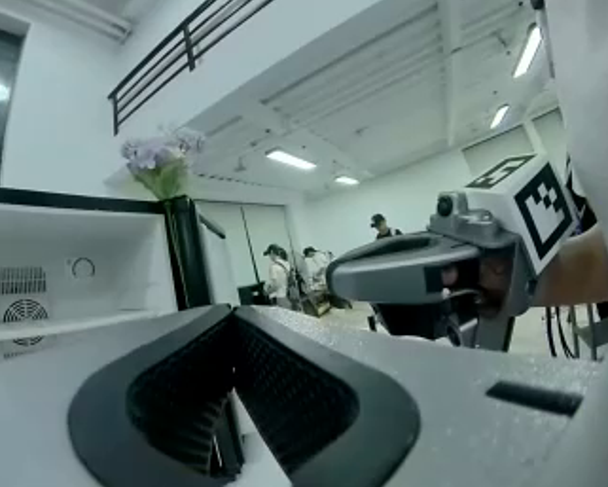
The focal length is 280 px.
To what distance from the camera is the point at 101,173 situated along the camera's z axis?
2.97m

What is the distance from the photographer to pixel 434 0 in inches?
72.21

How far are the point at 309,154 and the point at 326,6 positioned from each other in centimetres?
274.2

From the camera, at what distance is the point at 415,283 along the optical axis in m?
0.20

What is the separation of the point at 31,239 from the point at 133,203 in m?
0.21

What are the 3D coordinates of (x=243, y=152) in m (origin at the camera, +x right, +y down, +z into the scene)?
(-0.810, -1.235, 3.715)

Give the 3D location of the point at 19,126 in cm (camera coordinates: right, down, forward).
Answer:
(-320.2, -118.1, 205.5)

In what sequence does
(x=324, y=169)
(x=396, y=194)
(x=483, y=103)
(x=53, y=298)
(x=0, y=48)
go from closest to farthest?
(x=53, y=298)
(x=0, y=48)
(x=483, y=103)
(x=324, y=169)
(x=396, y=194)

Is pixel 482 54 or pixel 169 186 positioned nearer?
pixel 169 186

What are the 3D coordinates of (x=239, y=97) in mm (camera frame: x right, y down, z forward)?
(-554, -1320, 2323)

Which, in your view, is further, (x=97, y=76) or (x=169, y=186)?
(x=97, y=76)

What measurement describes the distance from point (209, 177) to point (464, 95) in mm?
4126

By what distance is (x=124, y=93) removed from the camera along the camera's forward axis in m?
3.04

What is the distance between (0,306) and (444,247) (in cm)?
62.1

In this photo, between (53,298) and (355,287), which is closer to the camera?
(355,287)

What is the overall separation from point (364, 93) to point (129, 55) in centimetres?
344.3

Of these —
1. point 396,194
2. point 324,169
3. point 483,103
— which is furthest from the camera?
point 396,194

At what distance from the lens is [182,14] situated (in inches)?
100.40

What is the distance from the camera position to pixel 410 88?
328.2cm

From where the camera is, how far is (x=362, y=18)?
5.571ft

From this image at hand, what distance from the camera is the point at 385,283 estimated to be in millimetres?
203

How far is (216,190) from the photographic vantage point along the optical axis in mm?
4868

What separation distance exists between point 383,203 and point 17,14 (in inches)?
308.16
